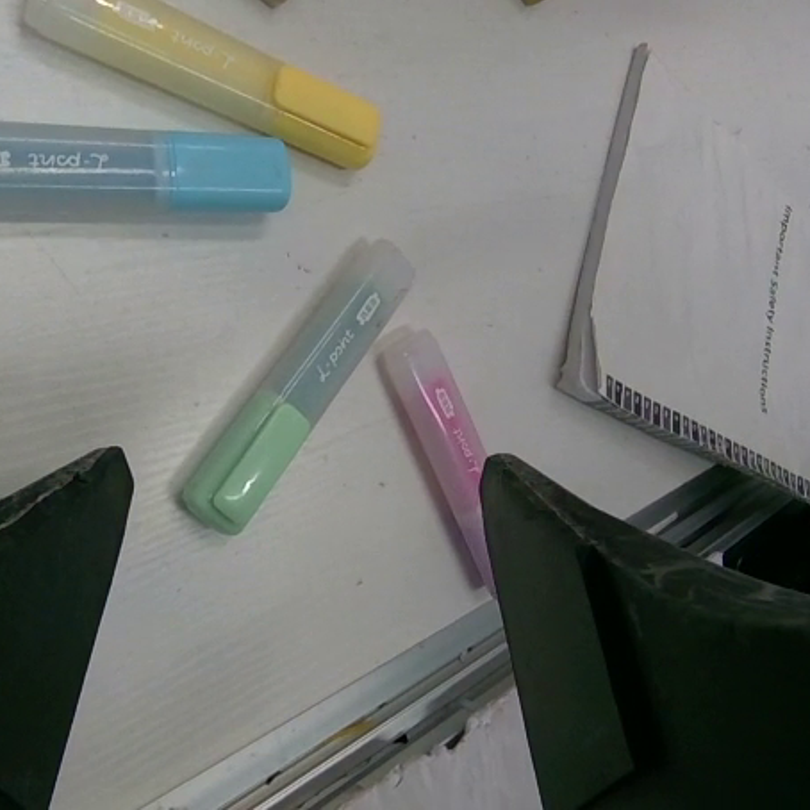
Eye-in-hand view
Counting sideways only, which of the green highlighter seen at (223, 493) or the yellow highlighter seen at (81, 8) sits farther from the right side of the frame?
The yellow highlighter

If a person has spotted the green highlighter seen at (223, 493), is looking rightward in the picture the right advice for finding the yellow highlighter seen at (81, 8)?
No

